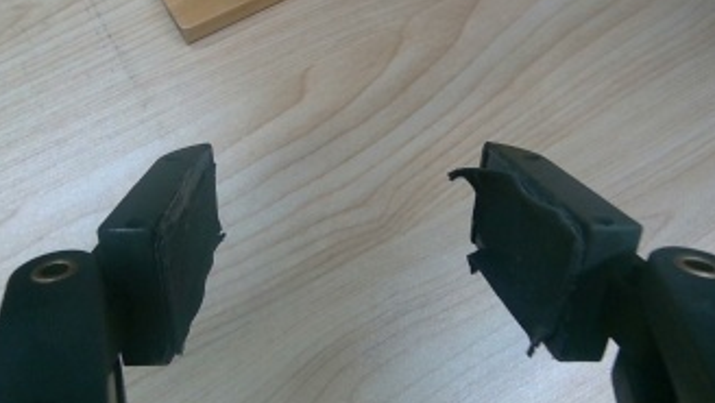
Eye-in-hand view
Please verify whether the lens is less than 10 inches from the spot at pixel column 648, row 173. Answer yes or no. yes
Work out how far the spot at pixel column 604, row 22 is from the camera's viewpoint. No need to be exact. Don't use digits. nine inches
What distance separates the spot at pixel column 345, row 157 from the camera? No need to be exact. Don't use digits. eight inches
For this image, is the spot at pixel column 576, row 197 less than 1.4 inches away from the camera? Answer yes or no. no
Camera-to-spot at pixel column 243, row 323 range? No need to be exact. Don't use digits. seven inches
